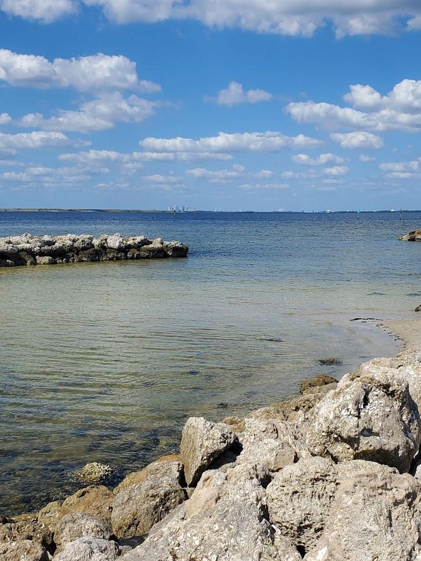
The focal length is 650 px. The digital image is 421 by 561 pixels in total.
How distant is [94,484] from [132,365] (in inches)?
222

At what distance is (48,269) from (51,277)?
5.24 m

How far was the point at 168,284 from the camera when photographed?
29.4 meters

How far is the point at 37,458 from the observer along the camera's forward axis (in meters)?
8.28

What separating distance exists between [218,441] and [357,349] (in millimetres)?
9043

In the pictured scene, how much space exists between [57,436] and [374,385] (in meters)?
5.50

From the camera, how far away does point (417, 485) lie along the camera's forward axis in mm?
4162

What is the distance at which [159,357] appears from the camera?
1388 cm

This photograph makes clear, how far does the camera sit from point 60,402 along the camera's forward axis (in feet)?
34.6

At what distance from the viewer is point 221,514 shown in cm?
429

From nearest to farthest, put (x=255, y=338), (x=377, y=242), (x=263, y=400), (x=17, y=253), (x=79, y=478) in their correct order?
(x=79, y=478) < (x=263, y=400) < (x=255, y=338) < (x=17, y=253) < (x=377, y=242)

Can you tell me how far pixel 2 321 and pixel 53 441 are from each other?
10.8m

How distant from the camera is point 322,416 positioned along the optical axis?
15.7ft

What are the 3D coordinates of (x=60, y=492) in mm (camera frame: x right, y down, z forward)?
(-1730, 2447, 7364)

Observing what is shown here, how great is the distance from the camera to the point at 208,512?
4430 millimetres

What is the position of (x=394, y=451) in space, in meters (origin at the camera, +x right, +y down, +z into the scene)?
(1.38, 1.28, 4.68)

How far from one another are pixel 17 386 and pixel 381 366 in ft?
21.8

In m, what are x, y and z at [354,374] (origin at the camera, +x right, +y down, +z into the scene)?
(1.21, 0.80, 5.35)

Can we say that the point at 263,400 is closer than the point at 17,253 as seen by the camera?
Yes

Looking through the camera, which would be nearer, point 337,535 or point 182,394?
point 337,535

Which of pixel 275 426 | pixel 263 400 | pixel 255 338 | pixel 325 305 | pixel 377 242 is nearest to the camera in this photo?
pixel 275 426

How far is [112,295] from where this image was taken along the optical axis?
83.9ft

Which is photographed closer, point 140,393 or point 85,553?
point 85,553
